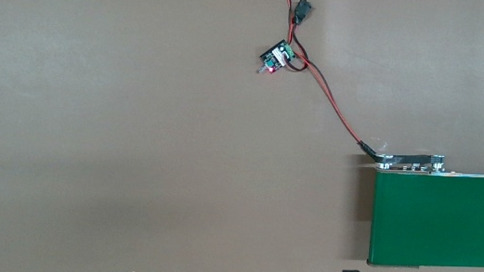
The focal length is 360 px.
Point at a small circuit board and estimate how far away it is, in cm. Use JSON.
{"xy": [279, 56], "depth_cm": 58.9}
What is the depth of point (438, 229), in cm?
56.8
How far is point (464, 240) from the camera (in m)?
0.571
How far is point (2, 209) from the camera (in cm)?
61.4
